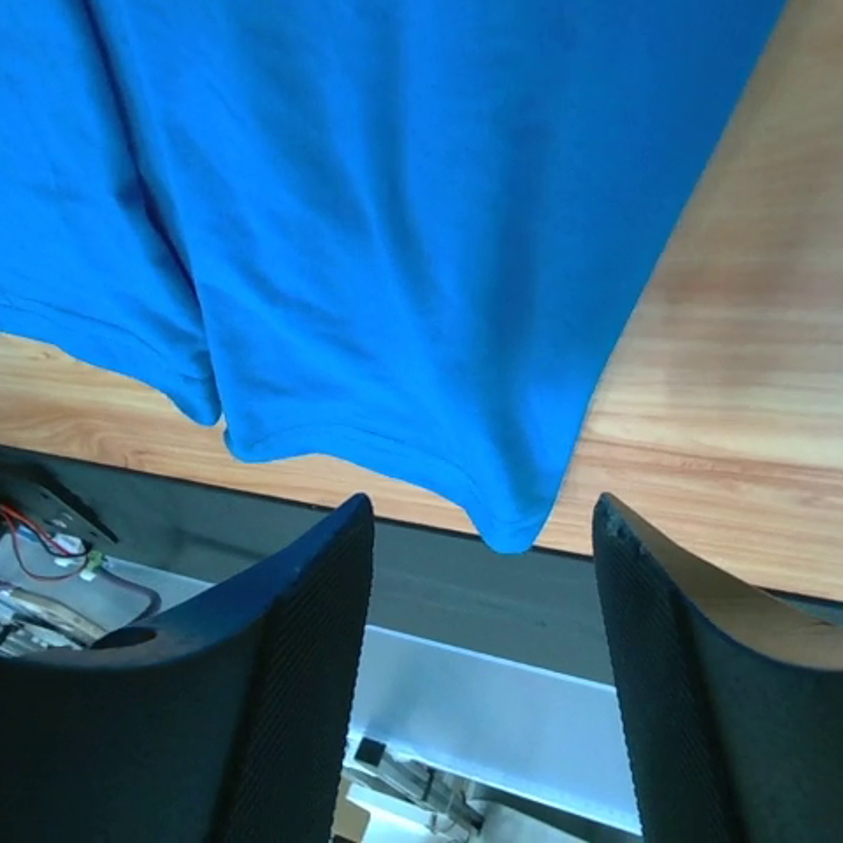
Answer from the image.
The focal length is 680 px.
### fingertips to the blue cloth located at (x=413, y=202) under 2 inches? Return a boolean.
false

